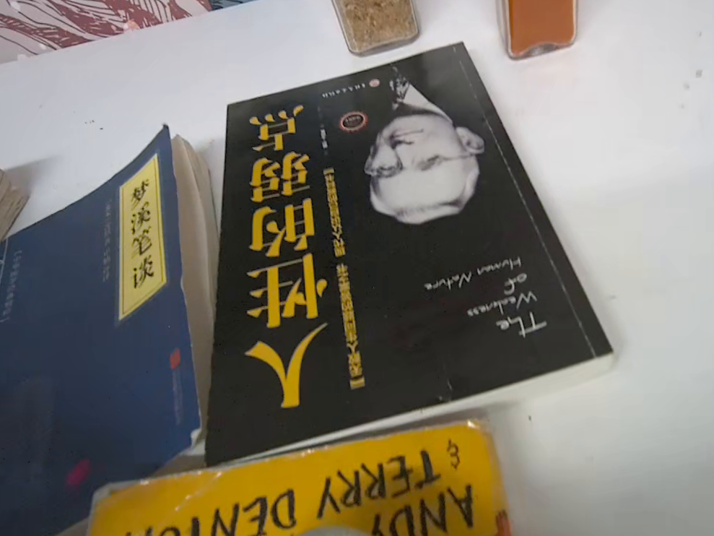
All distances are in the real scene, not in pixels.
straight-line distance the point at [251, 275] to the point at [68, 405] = 9.2 centimeters
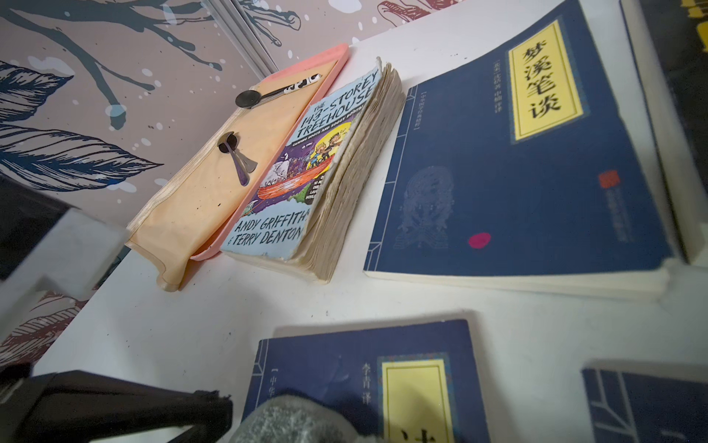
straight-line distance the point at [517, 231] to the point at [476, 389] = 5.6 centimeters
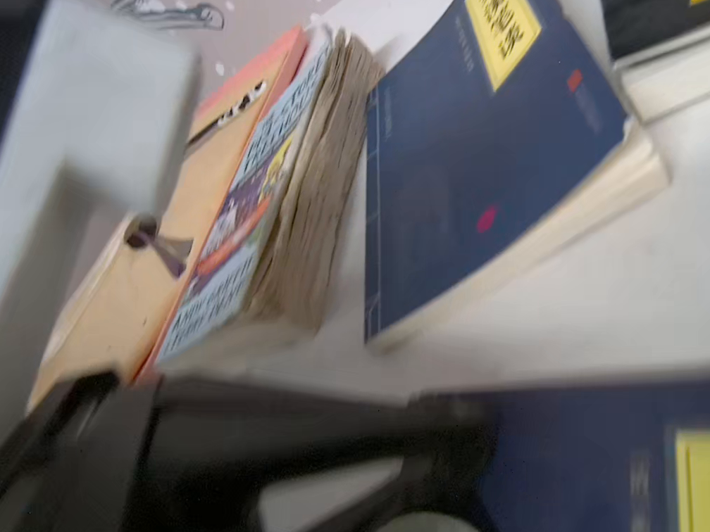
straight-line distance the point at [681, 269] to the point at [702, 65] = 5.5 centimeters
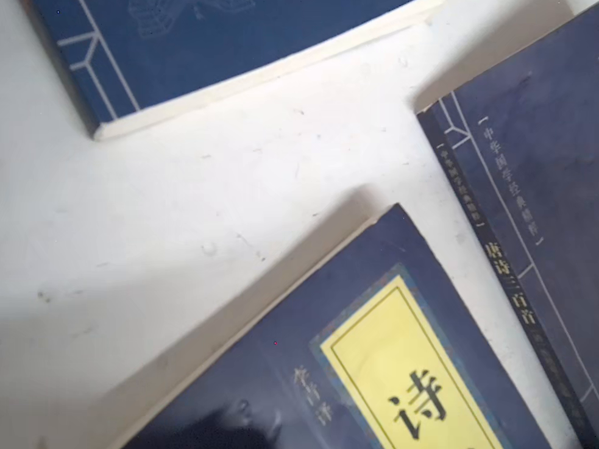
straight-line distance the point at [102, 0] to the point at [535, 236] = 15.4 centimeters
